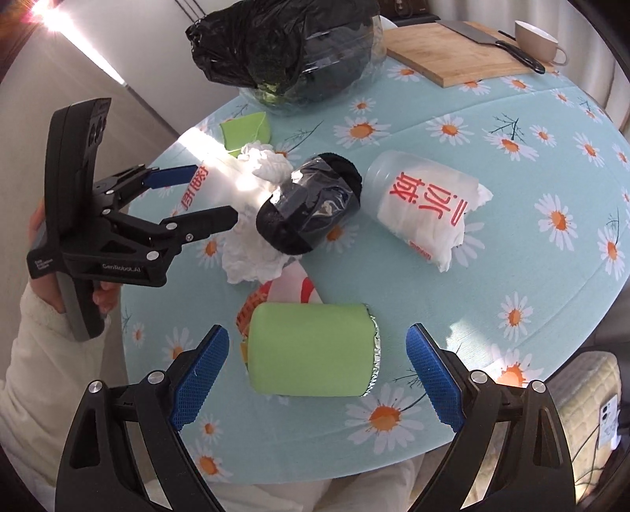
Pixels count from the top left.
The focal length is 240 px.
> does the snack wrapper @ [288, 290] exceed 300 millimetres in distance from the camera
no
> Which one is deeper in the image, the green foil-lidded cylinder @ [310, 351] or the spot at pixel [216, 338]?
the green foil-lidded cylinder @ [310, 351]
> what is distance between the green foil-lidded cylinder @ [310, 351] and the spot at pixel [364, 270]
84 millimetres
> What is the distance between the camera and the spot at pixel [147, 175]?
177 millimetres
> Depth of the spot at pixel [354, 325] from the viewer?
151 millimetres
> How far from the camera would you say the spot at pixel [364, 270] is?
196 millimetres
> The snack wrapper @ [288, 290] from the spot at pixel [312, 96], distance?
240 millimetres
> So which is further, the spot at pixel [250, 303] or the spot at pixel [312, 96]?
the spot at pixel [312, 96]
